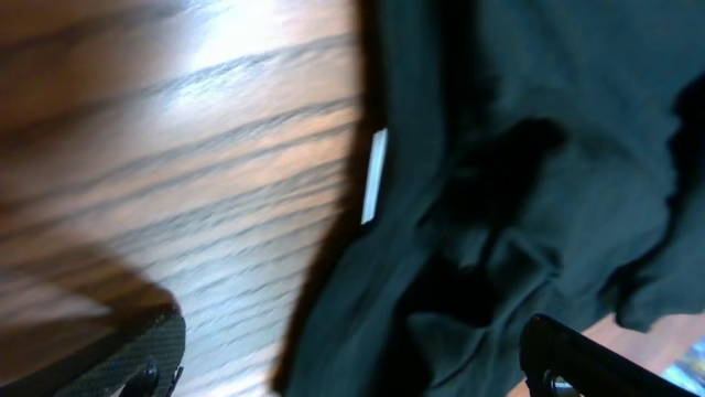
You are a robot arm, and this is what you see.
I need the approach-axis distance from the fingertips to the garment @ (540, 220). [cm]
I'd say 5.2 cm.
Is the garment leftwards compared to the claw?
No
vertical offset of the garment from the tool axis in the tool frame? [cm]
A correction of 0.3 cm up.
